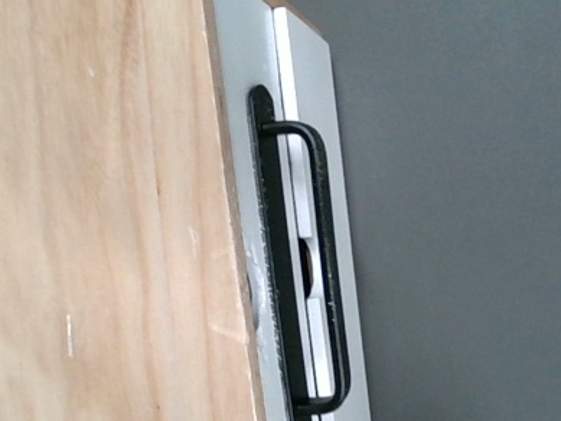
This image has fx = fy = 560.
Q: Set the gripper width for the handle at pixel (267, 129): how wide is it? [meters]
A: 0.037 m
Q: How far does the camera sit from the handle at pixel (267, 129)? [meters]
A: 0.298 m
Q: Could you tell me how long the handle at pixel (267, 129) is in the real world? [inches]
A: 6.5 in
